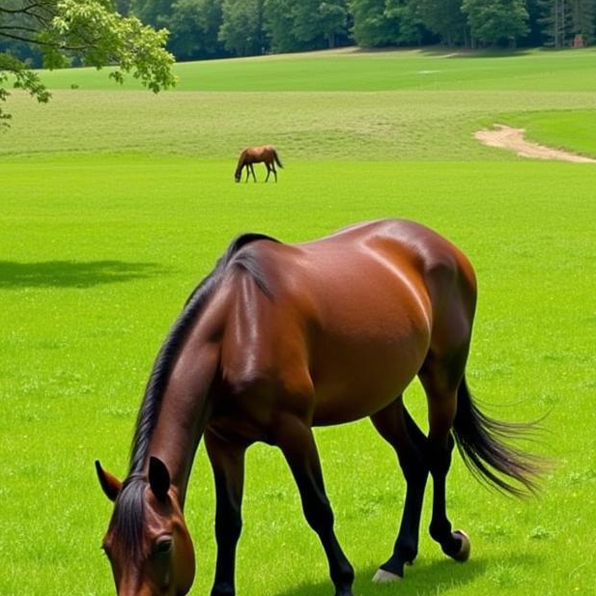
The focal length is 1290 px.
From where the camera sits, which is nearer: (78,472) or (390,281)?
(390,281)

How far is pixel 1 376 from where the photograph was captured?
1747cm

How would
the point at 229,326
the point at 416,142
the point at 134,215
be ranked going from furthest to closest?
the point at 416,142, the point at 134,215, the point at 229,326

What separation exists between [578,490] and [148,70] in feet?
67.6

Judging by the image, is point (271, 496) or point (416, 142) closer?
point (271, 496)

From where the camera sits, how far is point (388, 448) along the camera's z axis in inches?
525

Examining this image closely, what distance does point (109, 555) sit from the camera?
651 cm

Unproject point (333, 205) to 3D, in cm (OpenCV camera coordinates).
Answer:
(121, -315, 4447)

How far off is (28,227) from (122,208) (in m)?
6.36

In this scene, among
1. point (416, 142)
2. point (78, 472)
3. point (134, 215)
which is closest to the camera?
point (78, 472)

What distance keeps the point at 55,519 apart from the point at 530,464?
4.11 m

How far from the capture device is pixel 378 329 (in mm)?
8486

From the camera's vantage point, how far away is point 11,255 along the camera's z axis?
33.6 meters

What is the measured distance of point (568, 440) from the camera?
42.8ft

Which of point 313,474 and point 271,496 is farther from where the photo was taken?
point 271,496

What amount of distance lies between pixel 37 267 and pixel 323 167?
122 ft

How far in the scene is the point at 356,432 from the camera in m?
14.4

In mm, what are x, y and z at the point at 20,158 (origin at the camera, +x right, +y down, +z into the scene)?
(-16247, -8156, 75670)

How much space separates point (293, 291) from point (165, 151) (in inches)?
2780

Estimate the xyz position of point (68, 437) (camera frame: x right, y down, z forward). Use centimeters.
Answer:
(-244, 147, 1357)

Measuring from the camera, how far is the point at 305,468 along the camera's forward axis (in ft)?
25.0

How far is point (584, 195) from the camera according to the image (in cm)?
4879

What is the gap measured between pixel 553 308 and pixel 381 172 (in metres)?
39.4
